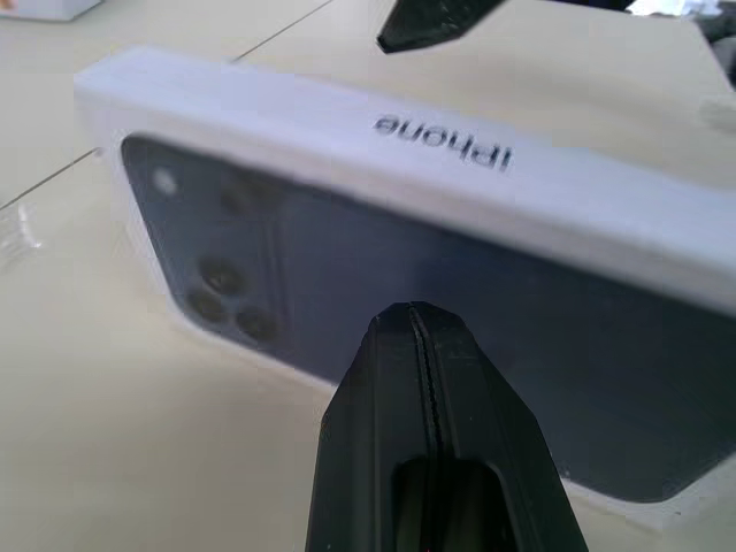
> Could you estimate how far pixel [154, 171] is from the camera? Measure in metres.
Looks like 0.115 metres.
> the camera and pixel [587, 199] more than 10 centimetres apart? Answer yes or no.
no
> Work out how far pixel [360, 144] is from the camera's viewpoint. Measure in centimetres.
It's roughly 8.9 centimetres from the lens.
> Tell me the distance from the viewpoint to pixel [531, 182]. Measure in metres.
Roughly 0.081 metres from the viewpoint.
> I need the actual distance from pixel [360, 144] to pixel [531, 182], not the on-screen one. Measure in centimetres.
Estimated: 3.3 centimetres.
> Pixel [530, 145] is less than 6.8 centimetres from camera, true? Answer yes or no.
no
